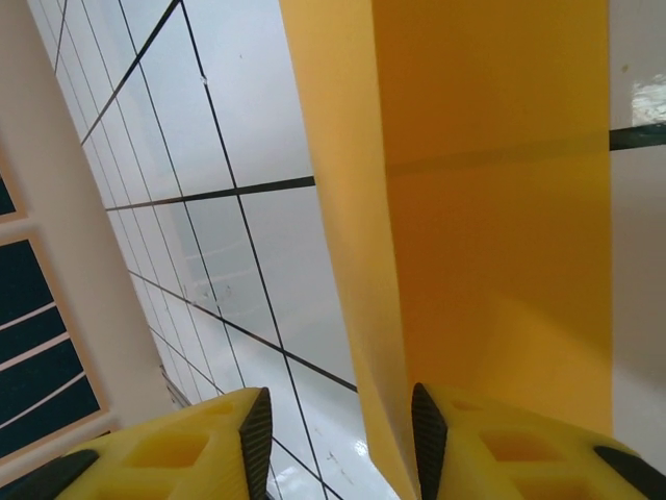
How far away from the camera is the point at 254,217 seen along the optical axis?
22.1 cm

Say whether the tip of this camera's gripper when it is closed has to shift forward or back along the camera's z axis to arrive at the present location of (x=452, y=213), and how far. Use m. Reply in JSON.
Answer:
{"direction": "forward", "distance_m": 0.020}

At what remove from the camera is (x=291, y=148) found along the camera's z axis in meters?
0.170

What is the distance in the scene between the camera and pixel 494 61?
9.2 centimetres

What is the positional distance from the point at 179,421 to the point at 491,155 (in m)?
0.090

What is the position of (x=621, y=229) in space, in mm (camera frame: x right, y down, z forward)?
(60, -5, 84)

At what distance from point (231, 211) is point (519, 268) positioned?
178mm

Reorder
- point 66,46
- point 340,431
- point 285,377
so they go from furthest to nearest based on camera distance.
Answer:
point 66,46 → point 285,377 → point 340,431

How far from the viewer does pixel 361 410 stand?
19.7 centimetres

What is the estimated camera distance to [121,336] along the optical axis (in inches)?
27.60

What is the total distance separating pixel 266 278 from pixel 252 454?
161 mm

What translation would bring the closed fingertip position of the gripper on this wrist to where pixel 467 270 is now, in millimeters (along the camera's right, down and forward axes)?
(36, -30, 21)

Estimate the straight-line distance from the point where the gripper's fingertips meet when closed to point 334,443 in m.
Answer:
0.163

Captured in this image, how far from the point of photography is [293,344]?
0.236 metres

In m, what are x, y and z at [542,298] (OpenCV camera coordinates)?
(0.053, 0.011, 0.103)

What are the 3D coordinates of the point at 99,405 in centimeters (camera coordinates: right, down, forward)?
(-39.9, 25.9, 69.7)

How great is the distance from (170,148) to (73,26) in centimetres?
23.3

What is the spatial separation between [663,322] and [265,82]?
6.03 inches

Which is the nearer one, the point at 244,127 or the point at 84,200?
the point at 244,127

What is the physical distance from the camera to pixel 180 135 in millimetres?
268

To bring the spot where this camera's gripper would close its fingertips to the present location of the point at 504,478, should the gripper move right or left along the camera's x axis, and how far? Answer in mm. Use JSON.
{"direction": "right", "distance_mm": 21}

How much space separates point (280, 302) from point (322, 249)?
66 millimetres

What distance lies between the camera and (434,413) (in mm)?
74

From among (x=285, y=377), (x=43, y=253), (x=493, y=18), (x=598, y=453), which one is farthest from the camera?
(x=43, y=253)

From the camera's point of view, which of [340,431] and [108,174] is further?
[108,174]

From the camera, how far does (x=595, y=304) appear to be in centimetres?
9.4

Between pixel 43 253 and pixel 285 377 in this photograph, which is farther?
pixel 43 253
